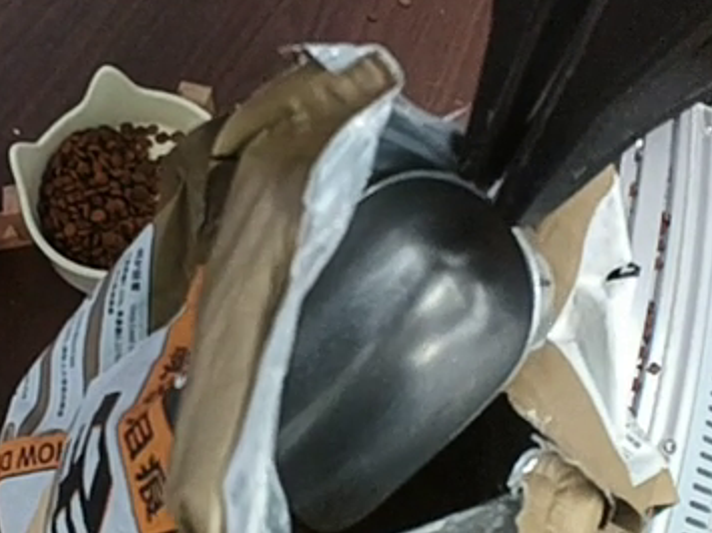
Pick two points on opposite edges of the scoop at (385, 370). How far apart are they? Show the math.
Actual size ≈ 7.6 cm
Endpoints: (297, 516), (488, 203)
Size in pixels = √((488 − 297)² + (516 − 203)²) = 367 px
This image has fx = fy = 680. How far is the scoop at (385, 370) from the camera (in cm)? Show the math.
Depth = focal length × actual size ÷ size in pixels = 680 × 7.6 ÷ 367 = 14.1 cm
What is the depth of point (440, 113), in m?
0.474
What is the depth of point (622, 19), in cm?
9.5
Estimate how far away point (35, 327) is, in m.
0.393
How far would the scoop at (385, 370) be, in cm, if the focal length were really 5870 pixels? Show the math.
Depth = focal length × actual size ÷ size in pixels = 5870 × 7.6 ÷ 367 = 121.6 cm
